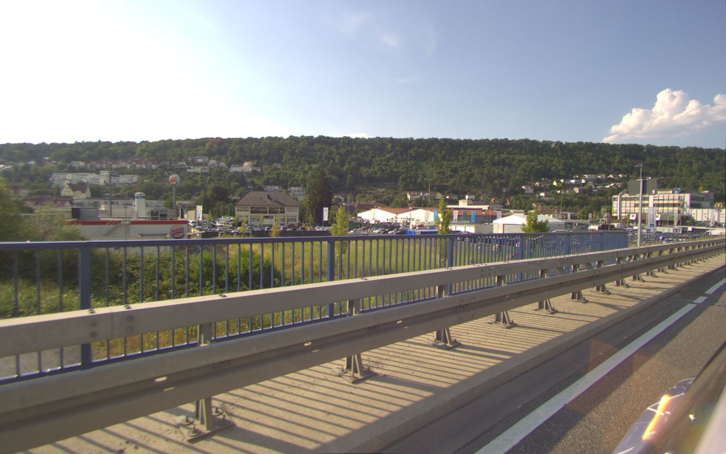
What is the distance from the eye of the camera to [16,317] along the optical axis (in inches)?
596

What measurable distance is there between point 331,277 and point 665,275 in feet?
64.3

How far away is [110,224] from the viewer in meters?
45.9

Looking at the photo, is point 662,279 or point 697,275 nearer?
point 662,279

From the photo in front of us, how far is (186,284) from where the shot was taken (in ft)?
75.5

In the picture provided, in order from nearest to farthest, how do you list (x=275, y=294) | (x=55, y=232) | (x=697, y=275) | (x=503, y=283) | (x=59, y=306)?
(x=503, y=283), (x=697, y=275), (x=59, y=306), (x=275, y=294), (x=55, y=232)

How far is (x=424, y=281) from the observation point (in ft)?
82.2

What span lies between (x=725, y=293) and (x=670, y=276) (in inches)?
73.1

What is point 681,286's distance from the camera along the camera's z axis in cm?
878

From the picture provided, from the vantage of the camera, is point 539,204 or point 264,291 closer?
point 264,291

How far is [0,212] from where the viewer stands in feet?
78.3

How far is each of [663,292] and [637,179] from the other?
8.30 m

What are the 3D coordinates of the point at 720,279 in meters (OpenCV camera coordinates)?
(10.02, 1.51, 10.38)

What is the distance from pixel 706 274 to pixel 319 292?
1578 centimetres

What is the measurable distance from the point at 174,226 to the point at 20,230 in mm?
24492

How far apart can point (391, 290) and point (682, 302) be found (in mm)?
11736

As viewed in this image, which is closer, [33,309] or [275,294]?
[33,309]

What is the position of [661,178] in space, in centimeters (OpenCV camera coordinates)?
(1114, -155, 1376)

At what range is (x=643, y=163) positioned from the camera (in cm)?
4039

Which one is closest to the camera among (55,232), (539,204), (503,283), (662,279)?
(503,283)

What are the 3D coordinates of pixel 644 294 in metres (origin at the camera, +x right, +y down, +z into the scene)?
(5.80, 1.41, 7.61)

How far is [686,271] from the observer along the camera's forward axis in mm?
11283

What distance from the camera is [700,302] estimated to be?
7.27 metres
